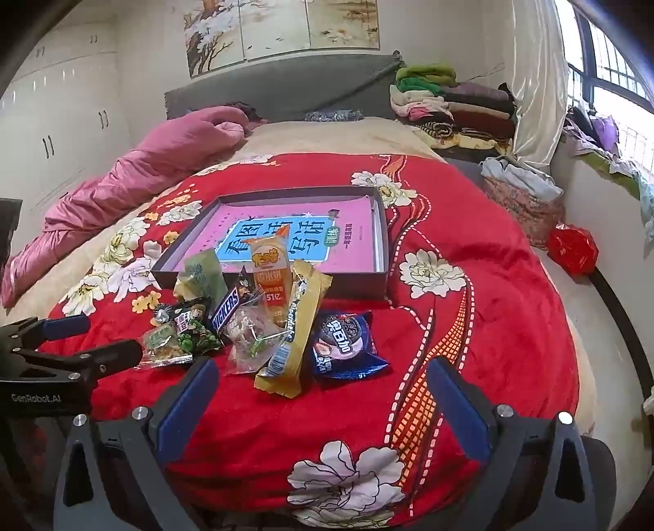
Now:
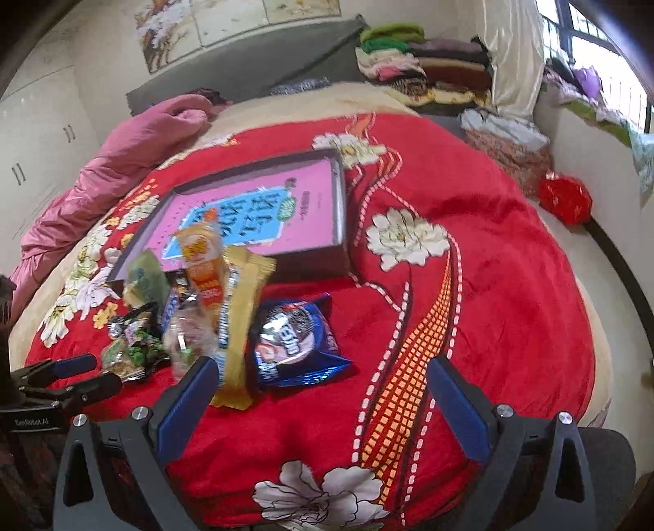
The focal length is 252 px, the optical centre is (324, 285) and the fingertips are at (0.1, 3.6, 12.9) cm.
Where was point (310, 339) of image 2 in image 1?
[359, 342]
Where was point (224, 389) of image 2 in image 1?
[281, 376]
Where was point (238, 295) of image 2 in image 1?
[305, 300]
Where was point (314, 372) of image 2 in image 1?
[359, 369]
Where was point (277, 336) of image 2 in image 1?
[332, 338]
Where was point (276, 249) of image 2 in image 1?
[326, 269]
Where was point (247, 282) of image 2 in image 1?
[311, 292]
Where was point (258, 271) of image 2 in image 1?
[320, 284]
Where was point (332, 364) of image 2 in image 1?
[374, 364]
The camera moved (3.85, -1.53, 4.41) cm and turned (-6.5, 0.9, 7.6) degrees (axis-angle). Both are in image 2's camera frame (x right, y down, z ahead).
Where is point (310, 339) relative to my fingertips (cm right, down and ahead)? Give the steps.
Match in image 1: (359, 342)
Lens distortion: small
Corrected for the turn = (359, 342) rotated by (6.5, -0.9, -7.6) degrees = (360, 308)
Parallax in x = 360 − 310 = 50 px
Pixels from centre = 360 − 324 = 36 px
Depth = (focal length × move right − pixels from centre × move ahead) / parallax = (252 × 3.85 − 36 × 4.41) / 50 = (970.2 − 158.76) / 50 = 811.44 / 50 = 16.2 cm
Right of the camera = (x − centre x) × depth / focal length = (310 − 324) × 16.2 / 252 = -0.9 cm
Down from the camera = (y − centre y) × depth / focal length = (339 − 285) × 16.2 / 252 = 3.5 cm
Offset = (right, down, depth) − fingertips = (-0.9, 3.5, 16.2) − (0.1, 3.6, 12.9) = (-1.0, -0.1, 3.3) cm
Is that point where the fingertips would close? no
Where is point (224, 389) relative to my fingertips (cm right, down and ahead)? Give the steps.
Match in image 1: (281, 376)
Lens distortion: too large to triangulate
Estimated depth ≈ 14.7 cm
Right of the camera ≈ -6.6 cm
Down from the camera ≈ 6.8 cm
Offset = (right, down, depth) − fingertips = (-6.6, 6.8, 14.7) − (0.1, 3.6, 12.9) = (-6.7, 3.2, 1.8) cm
Is that point where the fingertips would close? no
